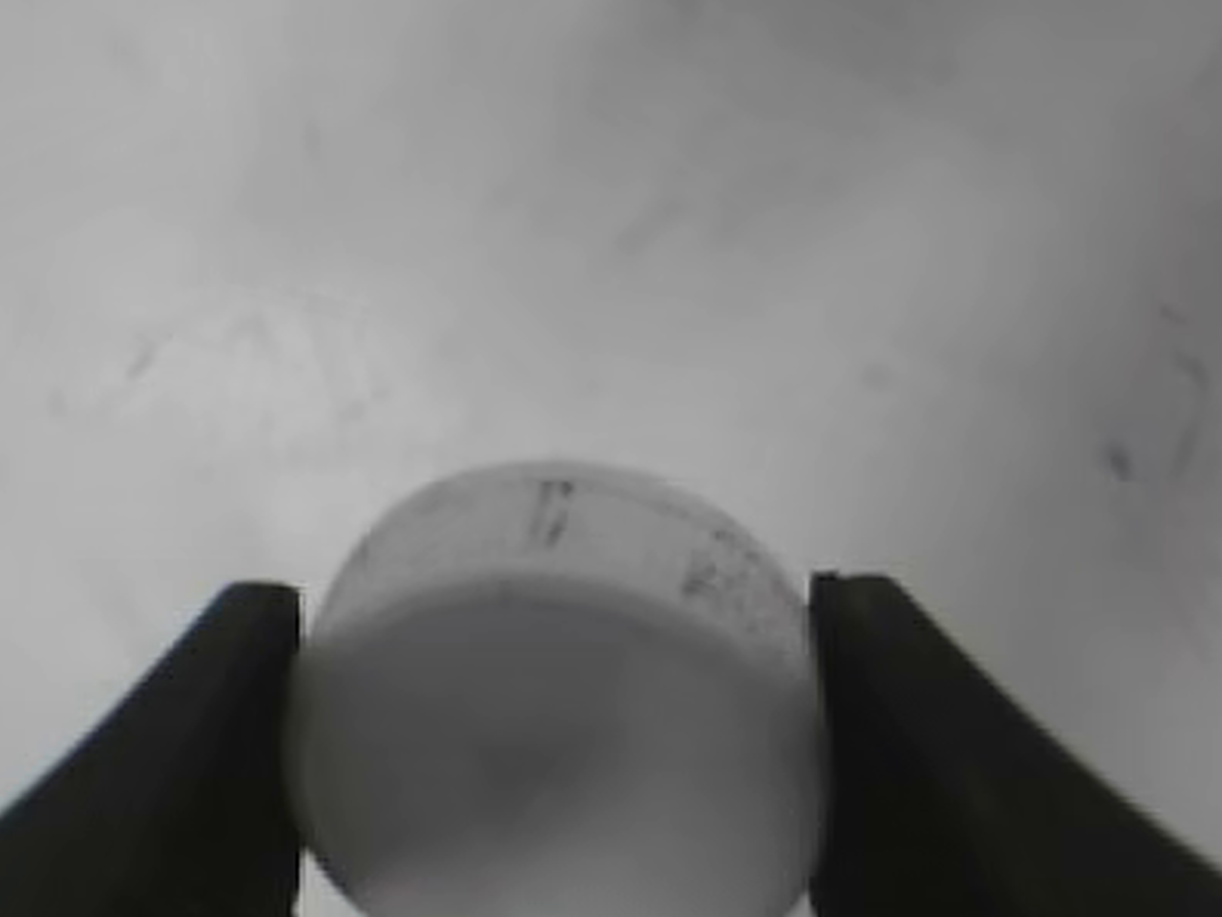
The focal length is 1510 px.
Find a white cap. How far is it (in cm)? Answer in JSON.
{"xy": [560, 724], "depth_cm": 9.9}
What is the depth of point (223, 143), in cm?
19.0
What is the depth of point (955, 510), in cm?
19.9
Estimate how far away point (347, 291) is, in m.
0.19
